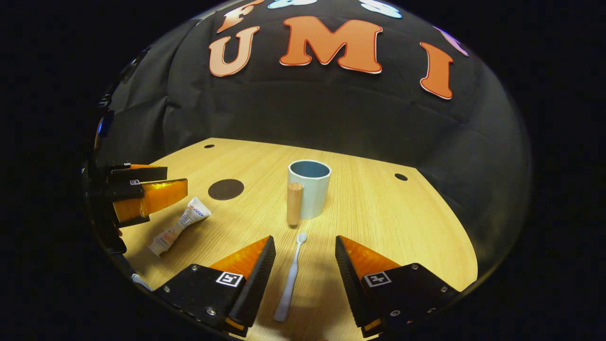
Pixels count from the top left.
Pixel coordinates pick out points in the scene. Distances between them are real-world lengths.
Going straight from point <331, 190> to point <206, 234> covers 28.6 cm.
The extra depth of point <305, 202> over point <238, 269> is 16.3 cm.
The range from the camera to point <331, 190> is 35.4 cm.
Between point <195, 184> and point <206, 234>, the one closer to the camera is point <206, 234>.
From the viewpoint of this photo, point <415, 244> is 19.9 cm away.
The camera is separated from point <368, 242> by 21.8 cm.
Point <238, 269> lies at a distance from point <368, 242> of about 21.3 cm.
